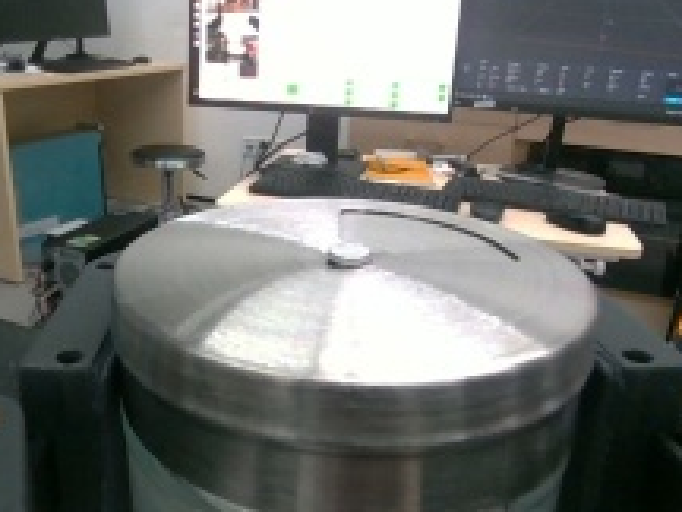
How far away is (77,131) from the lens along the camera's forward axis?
11.188 ft

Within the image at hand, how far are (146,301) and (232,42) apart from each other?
68.04 inches

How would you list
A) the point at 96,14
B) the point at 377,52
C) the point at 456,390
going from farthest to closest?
1. the point at 96,14
2. the point at 377,52
3. the point at 456,390

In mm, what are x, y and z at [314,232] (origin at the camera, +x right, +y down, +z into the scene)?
(-4, -3, 97)

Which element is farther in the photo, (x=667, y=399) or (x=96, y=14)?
(x=96, y=14)

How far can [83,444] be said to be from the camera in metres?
0.074

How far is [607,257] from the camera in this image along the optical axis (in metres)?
1.341

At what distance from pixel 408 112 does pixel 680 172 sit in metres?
1.152

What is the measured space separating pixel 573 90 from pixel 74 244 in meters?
1.479

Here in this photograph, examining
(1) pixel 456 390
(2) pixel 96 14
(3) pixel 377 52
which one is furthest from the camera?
(2) pixel 96 14

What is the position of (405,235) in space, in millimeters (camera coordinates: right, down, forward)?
(9, -3, 97)

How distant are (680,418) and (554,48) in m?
1.698

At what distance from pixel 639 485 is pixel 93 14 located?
390.8 centimetres

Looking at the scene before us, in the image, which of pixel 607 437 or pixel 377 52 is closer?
pixel 607 437

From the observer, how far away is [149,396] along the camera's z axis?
0.072 metres

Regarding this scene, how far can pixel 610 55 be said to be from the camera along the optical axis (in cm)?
161.5

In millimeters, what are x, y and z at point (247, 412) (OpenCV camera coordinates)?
(-9, 15, 66)

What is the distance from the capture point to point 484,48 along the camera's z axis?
1692 mm

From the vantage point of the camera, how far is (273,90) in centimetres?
169.4

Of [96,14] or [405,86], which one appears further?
[96,14]

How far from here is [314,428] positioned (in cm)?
6.5

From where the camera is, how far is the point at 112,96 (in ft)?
12.056

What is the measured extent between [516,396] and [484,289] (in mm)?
17
